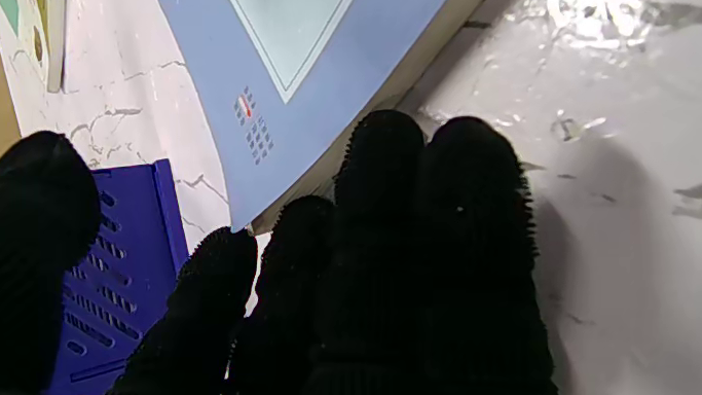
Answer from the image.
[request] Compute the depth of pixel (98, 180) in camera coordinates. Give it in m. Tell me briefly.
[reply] In camera coordinates, pixel (98, 180) has a depth of 0.22 meters.
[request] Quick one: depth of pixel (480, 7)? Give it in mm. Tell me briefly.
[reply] Along the camera's viewing axis, pixel (480, 7) is 112 millimeters out.
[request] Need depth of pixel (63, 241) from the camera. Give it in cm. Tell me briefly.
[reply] Pixel (63, 241) sits 7 centimeters from the camera.
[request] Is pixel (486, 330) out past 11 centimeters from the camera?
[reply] no
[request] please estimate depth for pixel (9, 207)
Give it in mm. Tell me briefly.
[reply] The camera is separated from pixel (9, 207) by 63 millimeters.
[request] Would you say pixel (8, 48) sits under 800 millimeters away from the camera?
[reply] yes
